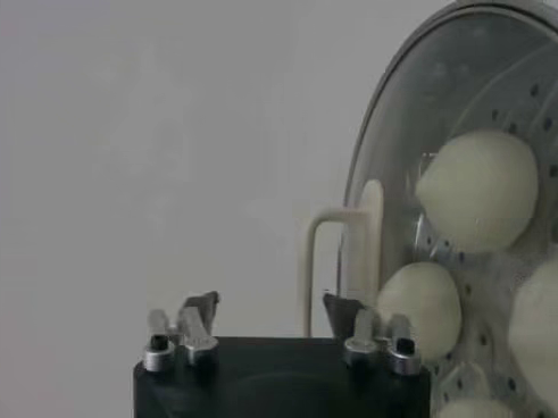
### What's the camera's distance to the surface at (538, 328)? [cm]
16.2 centimetres

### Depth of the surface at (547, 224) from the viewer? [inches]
8.9 inches

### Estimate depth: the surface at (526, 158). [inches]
9.2 inches

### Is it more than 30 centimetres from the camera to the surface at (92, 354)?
yes

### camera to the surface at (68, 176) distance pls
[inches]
20.7 inches

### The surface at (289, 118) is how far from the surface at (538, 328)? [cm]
42.4 centimetres

